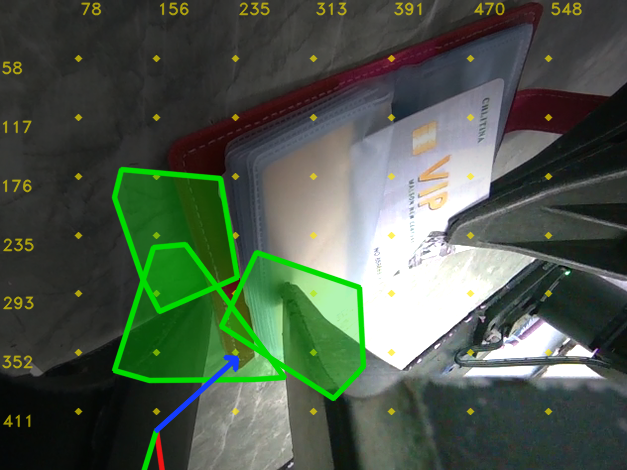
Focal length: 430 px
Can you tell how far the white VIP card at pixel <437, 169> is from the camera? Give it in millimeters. Maybe 161 millimetres.
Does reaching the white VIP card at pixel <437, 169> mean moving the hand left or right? Right!
